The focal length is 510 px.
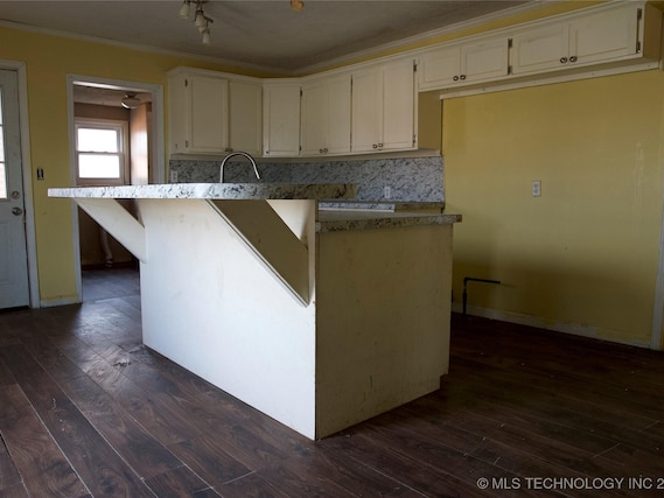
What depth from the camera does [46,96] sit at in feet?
14.0

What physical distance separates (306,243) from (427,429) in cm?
94

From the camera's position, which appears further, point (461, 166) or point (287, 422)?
point (461, 166)

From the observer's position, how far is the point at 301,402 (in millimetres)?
2073

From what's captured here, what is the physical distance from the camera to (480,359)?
305cm

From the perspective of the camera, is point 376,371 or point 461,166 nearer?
point 376,371

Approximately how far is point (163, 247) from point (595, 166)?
287 centimetres

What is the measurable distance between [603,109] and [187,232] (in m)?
2.81

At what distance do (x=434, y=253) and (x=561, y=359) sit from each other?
1250 mm

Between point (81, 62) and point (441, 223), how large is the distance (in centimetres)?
370

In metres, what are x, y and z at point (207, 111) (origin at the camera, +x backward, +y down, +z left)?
(-4.90, -1.34, 1.21)

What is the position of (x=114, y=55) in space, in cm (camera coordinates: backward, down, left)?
(-461, -178, 199)

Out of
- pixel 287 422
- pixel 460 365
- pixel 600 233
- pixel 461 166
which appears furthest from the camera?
pixel 461 166

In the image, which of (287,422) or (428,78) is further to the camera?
(428,78)

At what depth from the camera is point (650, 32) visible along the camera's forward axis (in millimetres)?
3066

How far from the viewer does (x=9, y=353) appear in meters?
3.08

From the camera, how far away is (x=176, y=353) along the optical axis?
2901 millimetres

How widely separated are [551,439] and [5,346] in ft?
10.5

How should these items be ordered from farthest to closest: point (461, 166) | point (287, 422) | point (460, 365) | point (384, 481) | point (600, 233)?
point (461, 166) > point (600, 233) > point (460, 365) > point (287, 422) > point (384, 481)

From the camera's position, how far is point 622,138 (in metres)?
3.37

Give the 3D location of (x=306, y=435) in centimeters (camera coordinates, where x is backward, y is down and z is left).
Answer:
(-206, 76, 10)

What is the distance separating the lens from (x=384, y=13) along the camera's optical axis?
393 centimetres

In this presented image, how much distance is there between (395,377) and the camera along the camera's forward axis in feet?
7.66
